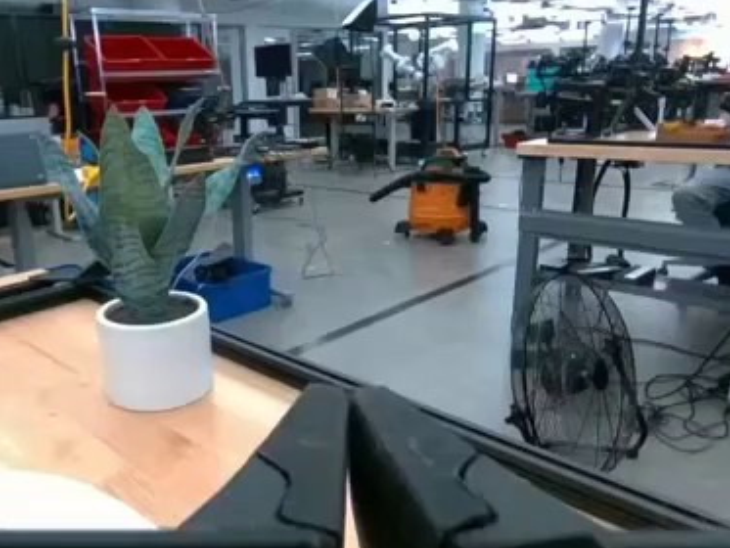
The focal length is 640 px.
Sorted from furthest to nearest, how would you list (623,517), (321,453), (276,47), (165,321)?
(276,47), (165,321), (623,517), (321,453)

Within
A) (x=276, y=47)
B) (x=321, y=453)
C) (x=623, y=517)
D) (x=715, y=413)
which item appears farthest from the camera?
(x=276, y=47)

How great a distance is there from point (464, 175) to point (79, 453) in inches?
158.46

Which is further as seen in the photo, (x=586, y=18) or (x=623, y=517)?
(x=586, y=18)

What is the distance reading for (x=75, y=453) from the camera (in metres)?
0.42

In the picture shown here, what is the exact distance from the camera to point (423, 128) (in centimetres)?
494.2

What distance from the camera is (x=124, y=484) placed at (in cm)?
39.1

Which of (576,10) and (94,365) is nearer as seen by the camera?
(94,365)

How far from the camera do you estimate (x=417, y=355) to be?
2.62m

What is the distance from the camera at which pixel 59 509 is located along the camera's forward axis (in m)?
0.36

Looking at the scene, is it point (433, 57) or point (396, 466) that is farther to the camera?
point (433, 57)

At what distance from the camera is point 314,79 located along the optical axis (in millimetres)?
4937

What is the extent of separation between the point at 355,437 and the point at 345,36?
509.3 cm

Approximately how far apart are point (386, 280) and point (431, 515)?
3.47 metres

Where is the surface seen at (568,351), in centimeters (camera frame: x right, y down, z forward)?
(62.2, 24.2, 206.0)

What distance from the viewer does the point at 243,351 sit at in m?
0.58

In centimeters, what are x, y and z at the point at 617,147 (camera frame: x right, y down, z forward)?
(74.3, -37.6, 201.3)

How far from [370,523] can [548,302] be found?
2094mm

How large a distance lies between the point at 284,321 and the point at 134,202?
2503mm

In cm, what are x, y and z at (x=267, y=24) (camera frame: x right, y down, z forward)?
(-75.1, -188.7, 477.5)

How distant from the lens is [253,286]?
319.1 cm

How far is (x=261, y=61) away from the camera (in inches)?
182.66

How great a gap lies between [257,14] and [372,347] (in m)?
3.17
